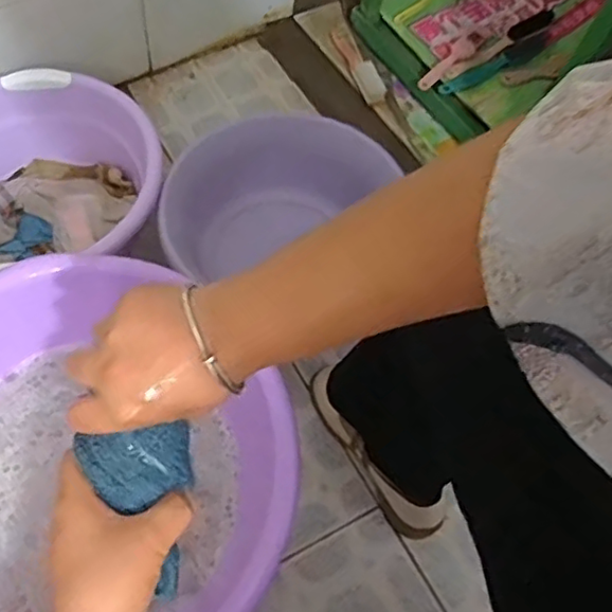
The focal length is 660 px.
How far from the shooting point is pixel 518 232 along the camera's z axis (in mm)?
282

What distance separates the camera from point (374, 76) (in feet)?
3.897

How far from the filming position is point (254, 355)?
14.13 inches

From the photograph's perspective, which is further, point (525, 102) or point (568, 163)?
point (525, 102)

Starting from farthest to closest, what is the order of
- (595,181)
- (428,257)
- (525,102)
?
1. (525,102)
2. (428,257)
3. (595,181)

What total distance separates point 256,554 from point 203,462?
12.1cm

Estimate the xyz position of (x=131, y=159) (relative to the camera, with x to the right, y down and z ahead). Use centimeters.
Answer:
(-28.6, -24.1, 103.5)

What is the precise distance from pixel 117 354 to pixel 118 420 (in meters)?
0.038

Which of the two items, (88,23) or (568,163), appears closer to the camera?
(568,163)

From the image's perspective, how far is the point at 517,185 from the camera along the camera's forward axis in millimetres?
278

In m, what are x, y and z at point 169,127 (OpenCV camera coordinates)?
(-0.251, -0.328, 1.164)

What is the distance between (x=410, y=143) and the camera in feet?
3.783

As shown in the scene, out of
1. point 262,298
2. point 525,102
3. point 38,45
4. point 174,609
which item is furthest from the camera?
point 525,102

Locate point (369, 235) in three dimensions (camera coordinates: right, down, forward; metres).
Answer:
(0.029, -0.034, 0.315)

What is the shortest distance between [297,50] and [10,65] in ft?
1.772

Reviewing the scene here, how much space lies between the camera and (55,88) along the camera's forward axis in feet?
3.209

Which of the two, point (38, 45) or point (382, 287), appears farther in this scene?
point (38, 45)

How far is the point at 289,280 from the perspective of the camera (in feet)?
1.116

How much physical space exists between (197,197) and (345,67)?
0.459 metres

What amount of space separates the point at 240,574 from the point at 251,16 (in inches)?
40.91

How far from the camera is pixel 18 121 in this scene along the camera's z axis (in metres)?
1.012

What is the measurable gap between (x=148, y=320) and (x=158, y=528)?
12.0 cm

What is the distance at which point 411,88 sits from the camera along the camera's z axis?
1.194 meters
